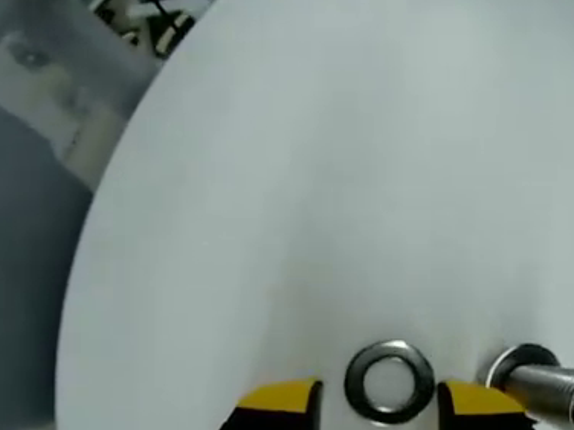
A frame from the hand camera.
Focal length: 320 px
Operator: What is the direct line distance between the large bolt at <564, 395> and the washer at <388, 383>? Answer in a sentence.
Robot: Going straight from the large bolt at <564, 395> to the washer at <388, 383> covers 0.071 m.
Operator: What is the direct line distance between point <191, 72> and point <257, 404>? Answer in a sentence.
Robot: Going straight from point <191, 72> to point <257, 404> covers 0.210 m.
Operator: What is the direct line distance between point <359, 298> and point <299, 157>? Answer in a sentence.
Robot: Going straight from point <359, 298> to point <299, 157> covers 0.073 m.
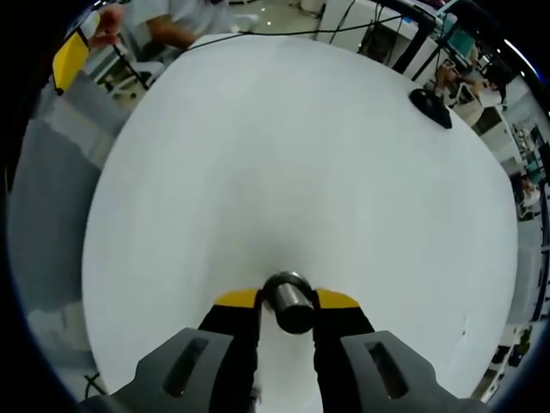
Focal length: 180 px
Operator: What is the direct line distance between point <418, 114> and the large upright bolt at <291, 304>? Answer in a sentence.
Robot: Going straight from point <418, 114> to the large upright bolt at <291, 304> covers 0.322 m.
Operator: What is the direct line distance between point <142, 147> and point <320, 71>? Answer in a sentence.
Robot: Going straight from point <142, 147> to point <320, 71> covers 0.250 m.
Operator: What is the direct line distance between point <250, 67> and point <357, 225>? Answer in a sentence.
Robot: Going straight from point <250, 67> to point <357, 225> covers 0.238 m.
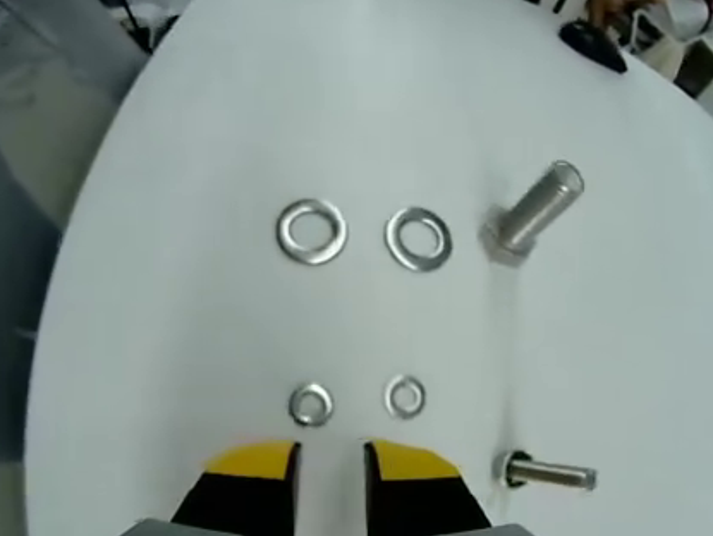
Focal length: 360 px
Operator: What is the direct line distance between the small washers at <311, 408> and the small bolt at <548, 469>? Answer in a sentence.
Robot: Going straight from the small washers at <311, 408> to the small bolt at <548, 469> covers 0.106 m.
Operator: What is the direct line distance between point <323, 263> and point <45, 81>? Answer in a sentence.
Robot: Going straight from point <323, 263> to point <45, 81> covers 0.260 m.
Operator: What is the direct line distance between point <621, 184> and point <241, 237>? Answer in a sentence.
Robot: Going straight from point <621, 184> to point <241, 237> covers 0.291 m.
